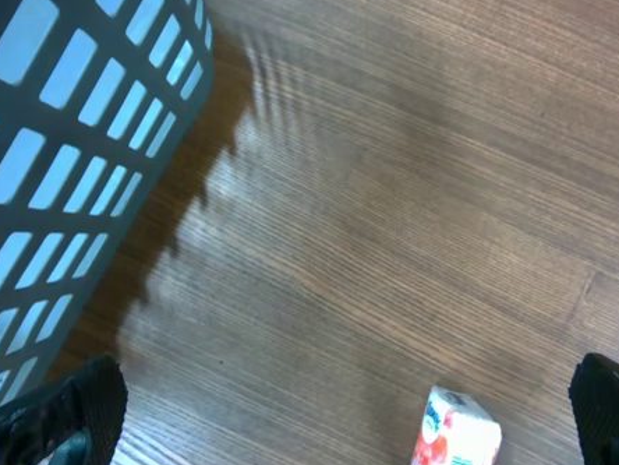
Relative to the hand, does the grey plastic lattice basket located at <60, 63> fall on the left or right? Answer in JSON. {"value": "left"}
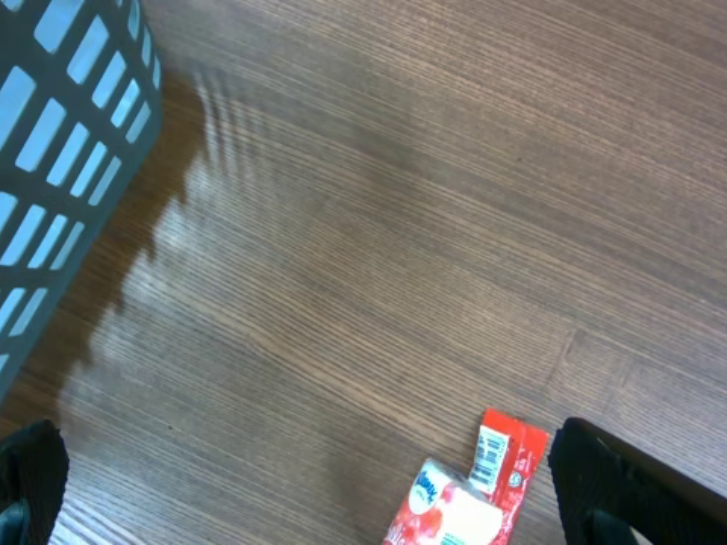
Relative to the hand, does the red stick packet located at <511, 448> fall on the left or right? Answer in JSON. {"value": "right"}
